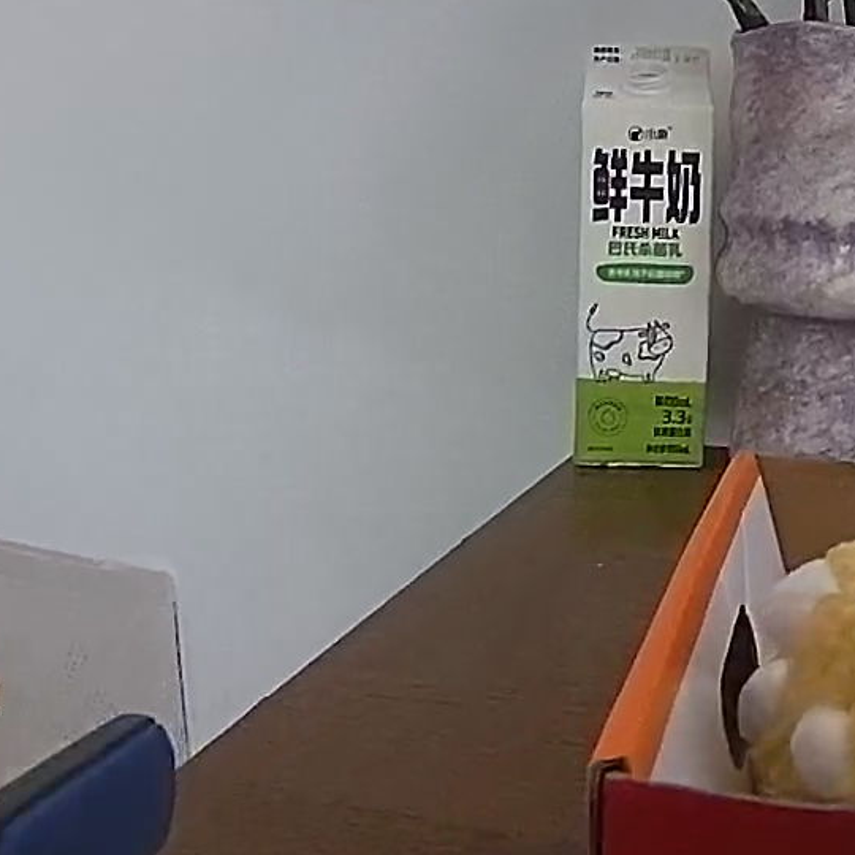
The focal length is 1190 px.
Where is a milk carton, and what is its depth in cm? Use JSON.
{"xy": [645, 113], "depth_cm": 62.4}
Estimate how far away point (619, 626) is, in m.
0.440
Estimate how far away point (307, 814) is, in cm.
30.0
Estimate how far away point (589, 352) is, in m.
0.652
